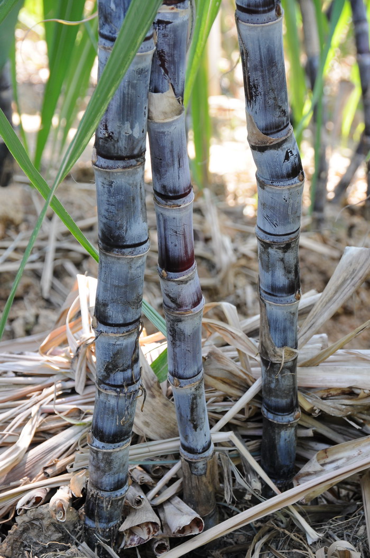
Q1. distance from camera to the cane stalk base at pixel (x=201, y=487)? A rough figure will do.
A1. The camera sees the cane stalk base at pixel (x=201, y=487) at a depth of 28 inches.

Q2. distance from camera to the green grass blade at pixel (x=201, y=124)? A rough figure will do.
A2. The camera sees the green grass blade at pixel (x=201, y=124) at a depth of 50 inches.

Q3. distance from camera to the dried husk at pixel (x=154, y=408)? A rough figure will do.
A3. The camera sees the dried husk at pixel (x=154, y=408) at a depth of 30 inches.

